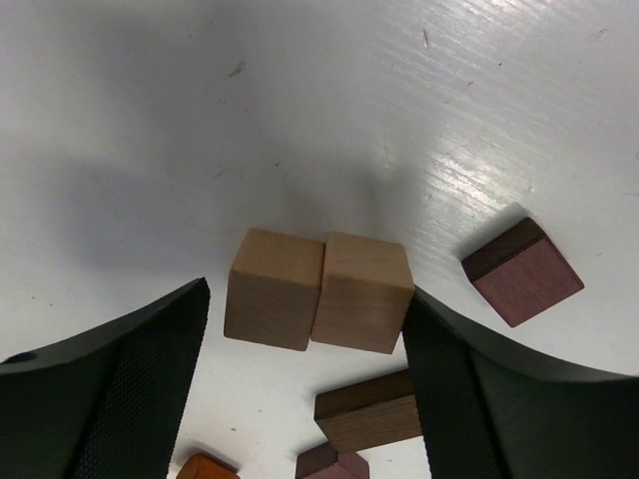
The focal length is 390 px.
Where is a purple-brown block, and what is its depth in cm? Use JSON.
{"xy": [522, 271], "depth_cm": 13.7}
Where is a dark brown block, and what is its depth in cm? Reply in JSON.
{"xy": [367, 408], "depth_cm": 17.6}
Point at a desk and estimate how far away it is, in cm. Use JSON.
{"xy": [300, 99], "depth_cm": 12.5}
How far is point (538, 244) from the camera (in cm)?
13.2
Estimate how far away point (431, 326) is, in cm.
10.7
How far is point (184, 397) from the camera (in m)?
0.124
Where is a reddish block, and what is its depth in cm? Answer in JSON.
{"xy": [334, 464], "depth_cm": 19.9}
